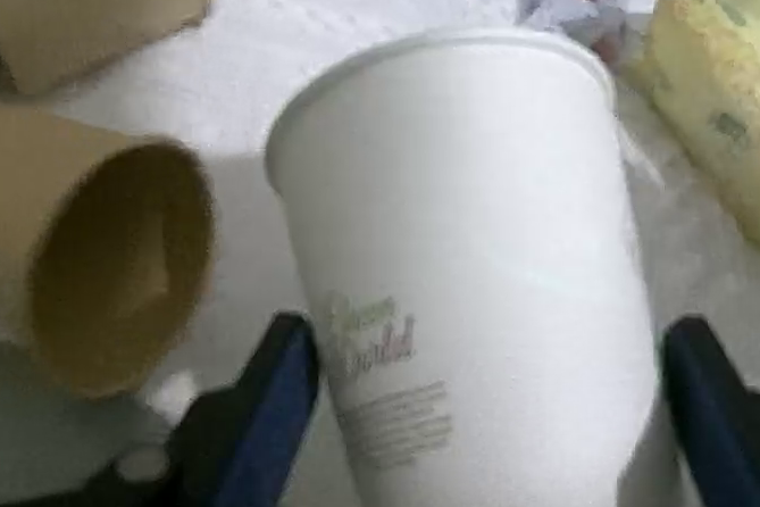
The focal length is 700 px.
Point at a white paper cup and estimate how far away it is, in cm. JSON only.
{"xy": [448, 173], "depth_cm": 9.5}
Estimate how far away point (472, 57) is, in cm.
9.8
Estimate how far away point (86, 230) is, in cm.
19.2
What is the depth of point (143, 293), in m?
0.19
